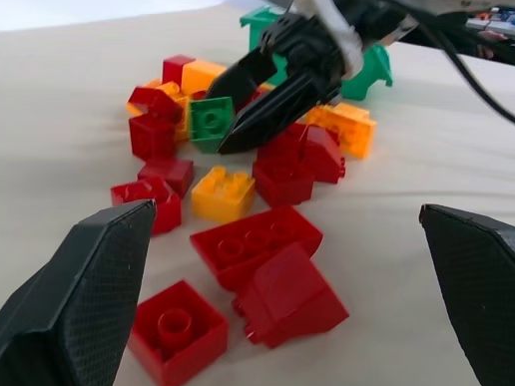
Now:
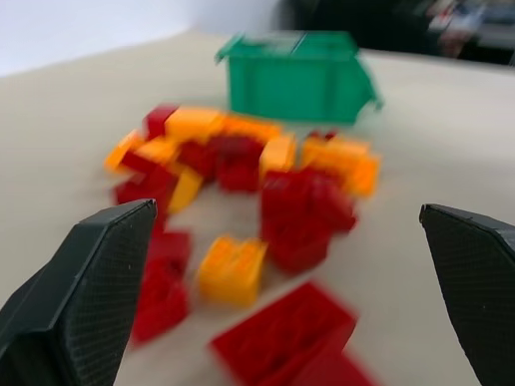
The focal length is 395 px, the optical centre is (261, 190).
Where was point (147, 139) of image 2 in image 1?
[163, 81]
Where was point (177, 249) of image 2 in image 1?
[176, 174]
